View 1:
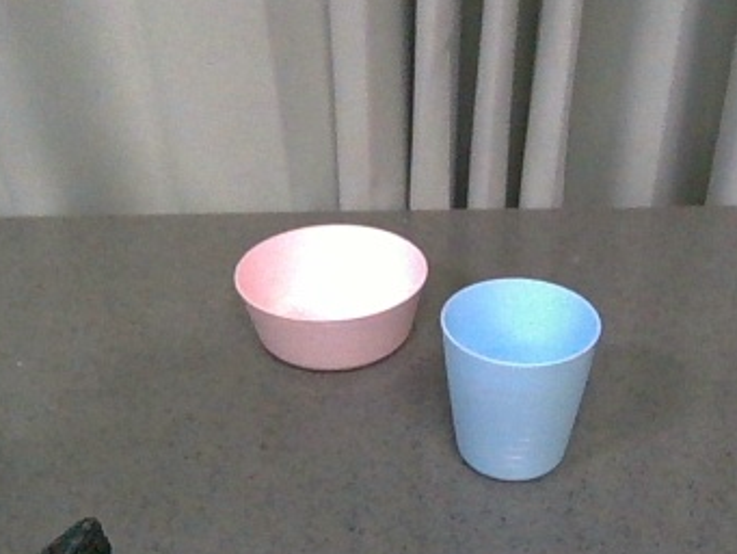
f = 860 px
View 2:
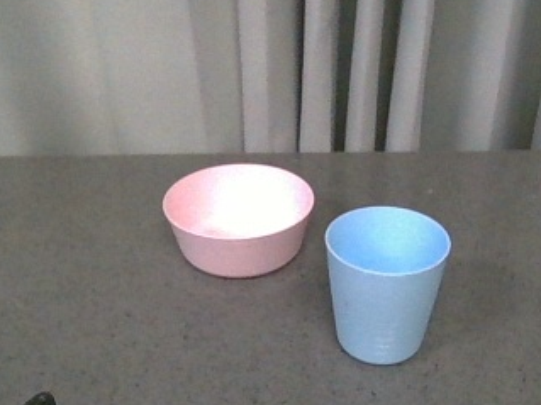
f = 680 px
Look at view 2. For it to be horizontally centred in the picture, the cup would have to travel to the left.
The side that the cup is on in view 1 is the right.
